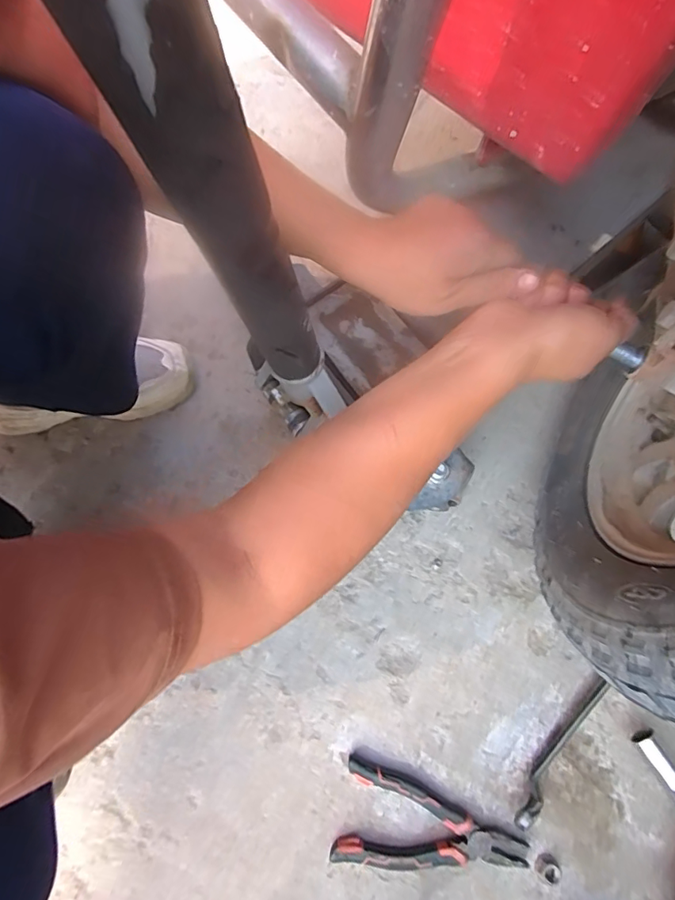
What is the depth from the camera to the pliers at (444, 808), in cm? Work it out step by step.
Edge pixels: (346, 833), (525, 868)
Real span across the line of sight ≈ 18.4 cm
Span in pixels = √((525 − 346)² + (868 − 833)²) = 182 px
Focal length ≈ 490 px
Distance from the camera = focal length × real span ÷ span in pixels = 490 × 18.4 ÷ 182 = 49.5 cm
